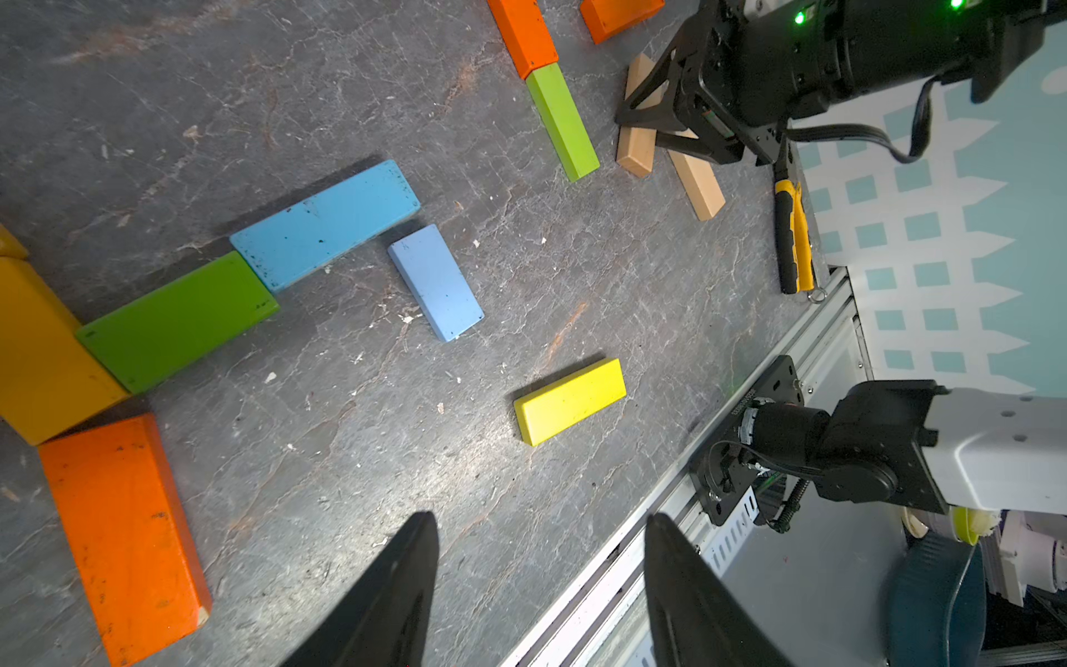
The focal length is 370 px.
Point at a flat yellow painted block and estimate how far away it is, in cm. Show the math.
Location: (569, 399)
Edges: (561, 378), (580, 420)
Size in the image = √((580 − 561)² + (420 − 378)²) = 46 px
True size ≈ 3.2 cm
Distance from the camera = focal length × true size / size in the image = 370 × 3.2 / 46 = 25.7 cm
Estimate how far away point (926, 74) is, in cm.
17.5
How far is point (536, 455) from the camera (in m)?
0.26
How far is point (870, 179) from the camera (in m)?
0.47
